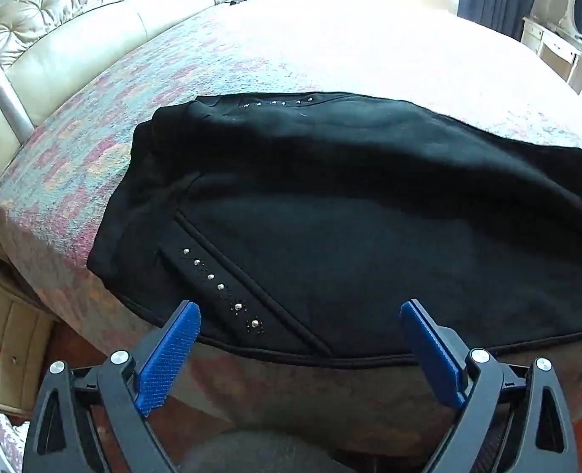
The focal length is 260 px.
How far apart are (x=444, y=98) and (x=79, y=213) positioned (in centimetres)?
58.4

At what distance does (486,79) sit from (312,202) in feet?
1.412

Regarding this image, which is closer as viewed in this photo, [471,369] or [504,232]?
[471,369]

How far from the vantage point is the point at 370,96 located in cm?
28.5

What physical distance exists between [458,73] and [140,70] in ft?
2.930

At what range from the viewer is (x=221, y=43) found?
54.4 centimetres

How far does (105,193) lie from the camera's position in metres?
0.312

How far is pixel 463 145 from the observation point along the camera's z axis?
214mm

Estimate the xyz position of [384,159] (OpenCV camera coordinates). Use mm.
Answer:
(91, -75, 233)

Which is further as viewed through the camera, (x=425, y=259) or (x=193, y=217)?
(x=193, y=217)

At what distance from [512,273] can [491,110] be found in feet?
0.853

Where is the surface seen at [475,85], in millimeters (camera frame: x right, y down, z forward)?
(309, -255, 297)

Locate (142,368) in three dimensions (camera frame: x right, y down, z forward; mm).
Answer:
(-50, 44, 67)

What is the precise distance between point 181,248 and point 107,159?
0.292 m

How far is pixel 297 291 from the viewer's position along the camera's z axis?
20.0 cm

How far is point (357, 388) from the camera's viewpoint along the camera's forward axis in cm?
17.2

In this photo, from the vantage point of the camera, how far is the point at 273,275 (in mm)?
210

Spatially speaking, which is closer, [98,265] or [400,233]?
[400,233]

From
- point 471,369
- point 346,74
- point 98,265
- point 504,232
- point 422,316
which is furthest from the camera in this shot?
point 346,74

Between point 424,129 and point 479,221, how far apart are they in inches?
4.55

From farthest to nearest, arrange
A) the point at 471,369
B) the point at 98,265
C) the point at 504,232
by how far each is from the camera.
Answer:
the point at 98,265 → the point at 504,232 → the point at 471,369

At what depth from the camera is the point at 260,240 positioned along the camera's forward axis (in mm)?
227

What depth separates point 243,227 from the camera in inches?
9.30
